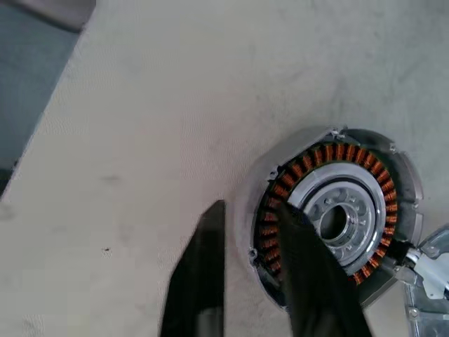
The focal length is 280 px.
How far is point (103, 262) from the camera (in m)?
0.120
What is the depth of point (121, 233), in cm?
12.1
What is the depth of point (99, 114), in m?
0.113
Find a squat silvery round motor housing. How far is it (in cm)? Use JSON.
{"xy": [358, 189], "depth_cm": 11.3}
